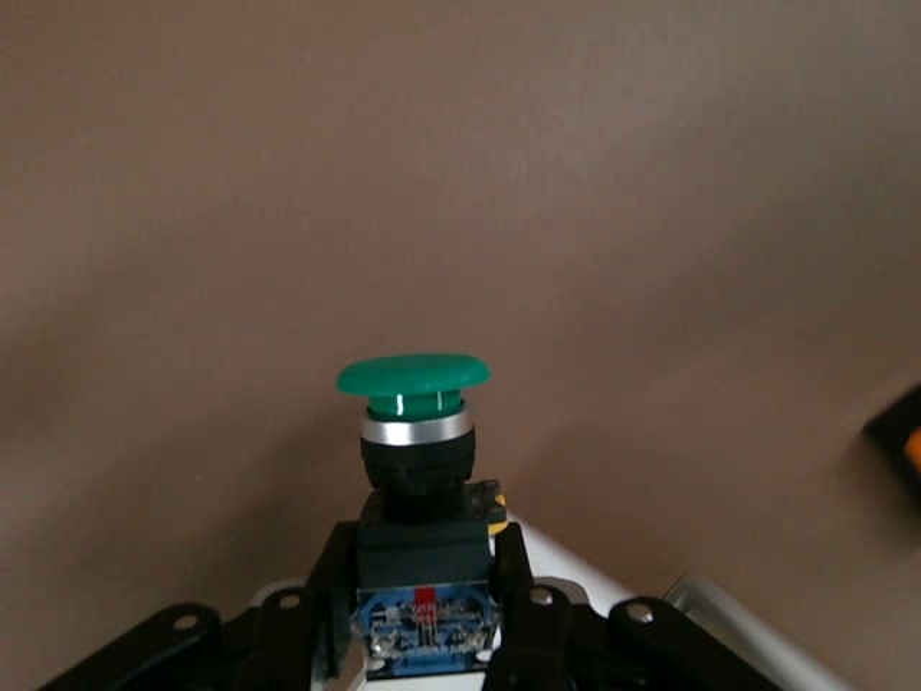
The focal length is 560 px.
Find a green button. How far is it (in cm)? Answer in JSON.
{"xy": [407, 387], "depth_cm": 13.2}
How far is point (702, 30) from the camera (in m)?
0.302
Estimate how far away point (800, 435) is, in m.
0.333
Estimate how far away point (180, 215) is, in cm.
30.2
